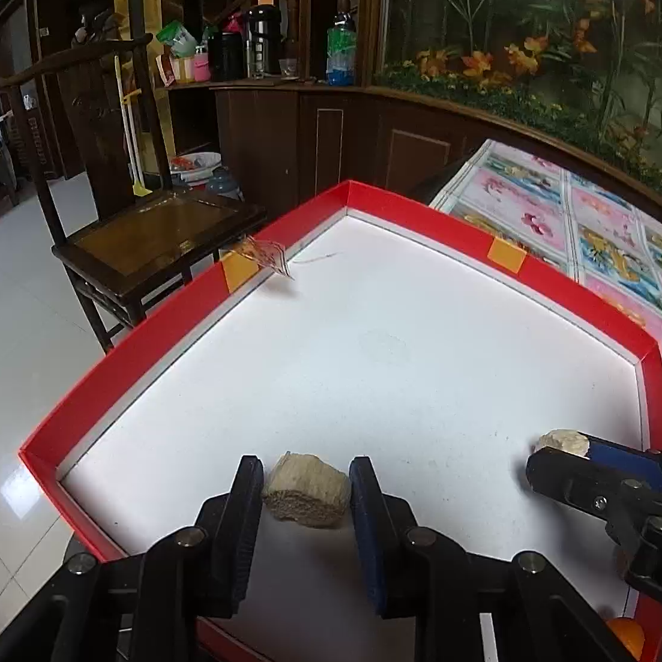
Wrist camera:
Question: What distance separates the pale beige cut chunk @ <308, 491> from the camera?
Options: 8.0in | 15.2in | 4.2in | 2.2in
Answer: 4.2in

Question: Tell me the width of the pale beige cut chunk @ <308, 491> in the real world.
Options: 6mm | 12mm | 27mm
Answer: 27mm

